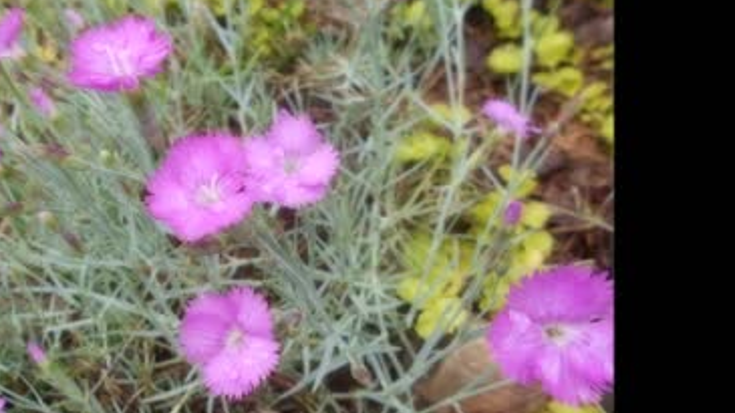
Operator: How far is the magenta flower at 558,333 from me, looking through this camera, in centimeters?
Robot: approximately 39.6 centimeters
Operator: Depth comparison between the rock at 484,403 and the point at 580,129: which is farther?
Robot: the point at 580,129
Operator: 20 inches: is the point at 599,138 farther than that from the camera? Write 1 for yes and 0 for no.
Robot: 1
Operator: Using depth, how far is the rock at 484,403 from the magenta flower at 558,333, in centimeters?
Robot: approximately 13.1 centimeters
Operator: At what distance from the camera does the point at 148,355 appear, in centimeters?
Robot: approximately 52.2 centimeters
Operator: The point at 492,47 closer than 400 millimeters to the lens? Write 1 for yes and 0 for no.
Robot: 0
